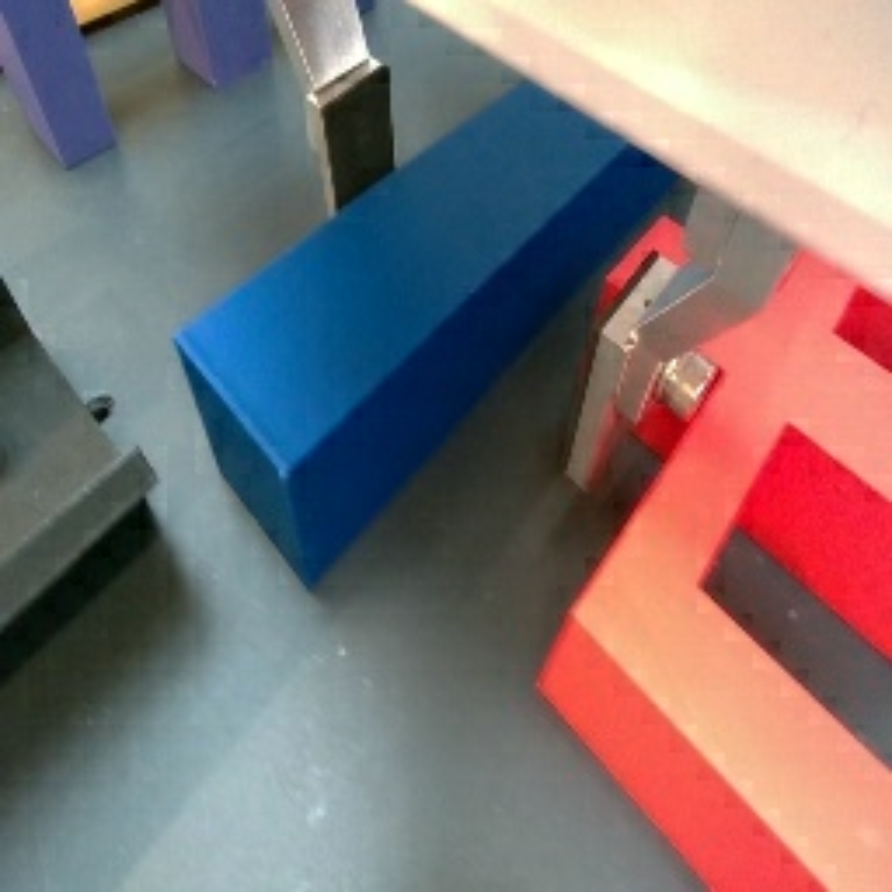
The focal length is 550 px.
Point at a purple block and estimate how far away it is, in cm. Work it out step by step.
Location: (221, 43)
Opposite edges: (175, 43), (270, 43)
Span in the image = 270 - 175 = 95 px
Physical span ≈ 3.8 cm
Depth = focal length * physical span / span in the image = 550 * 3.8 / 95 = 22.0 cm
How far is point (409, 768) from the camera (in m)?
0.111
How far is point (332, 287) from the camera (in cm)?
12.1
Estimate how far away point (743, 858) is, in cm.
9.1
